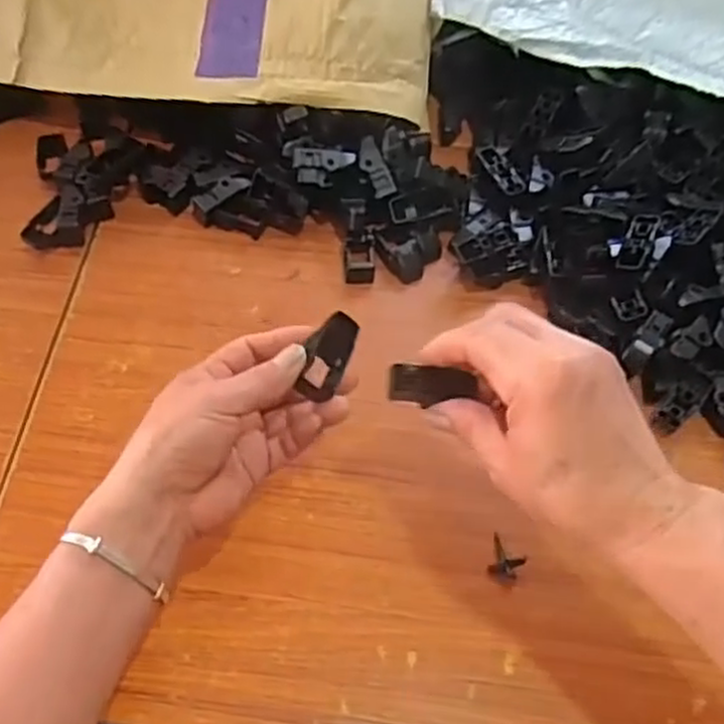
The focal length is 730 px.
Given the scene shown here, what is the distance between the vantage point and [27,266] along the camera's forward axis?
561 millimetres

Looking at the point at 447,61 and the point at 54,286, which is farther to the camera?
the point at 447,61

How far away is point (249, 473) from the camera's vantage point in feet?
1.341

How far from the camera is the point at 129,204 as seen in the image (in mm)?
603

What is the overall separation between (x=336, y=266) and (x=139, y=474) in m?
0.285

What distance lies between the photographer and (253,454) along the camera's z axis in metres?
0.413

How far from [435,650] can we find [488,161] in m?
0.380

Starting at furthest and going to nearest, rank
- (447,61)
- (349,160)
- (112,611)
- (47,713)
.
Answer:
(447,61) > (349,160) > (112,611) > (47,713)

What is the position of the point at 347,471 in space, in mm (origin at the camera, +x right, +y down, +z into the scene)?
(-13, 77, 485)

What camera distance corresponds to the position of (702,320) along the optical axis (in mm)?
535

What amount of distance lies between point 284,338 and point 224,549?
0.454 ft

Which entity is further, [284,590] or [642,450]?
[284,590]

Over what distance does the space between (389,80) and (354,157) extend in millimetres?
77

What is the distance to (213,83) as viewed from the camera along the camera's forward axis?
60.6 cm

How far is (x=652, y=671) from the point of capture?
16.84 inches

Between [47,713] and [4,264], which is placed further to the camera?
[4,264]

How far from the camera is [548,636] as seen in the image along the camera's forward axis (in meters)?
0.435

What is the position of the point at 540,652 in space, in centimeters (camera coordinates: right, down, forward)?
(10.4, 17.6, 42.9)

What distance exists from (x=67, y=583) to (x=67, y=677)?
4.4cm

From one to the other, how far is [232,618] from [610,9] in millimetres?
552

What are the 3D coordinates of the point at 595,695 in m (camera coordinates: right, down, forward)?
(0.133, 0.196, 0.416)

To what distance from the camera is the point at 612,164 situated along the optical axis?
599 millimetres

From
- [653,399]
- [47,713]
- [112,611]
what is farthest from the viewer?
[653,399]
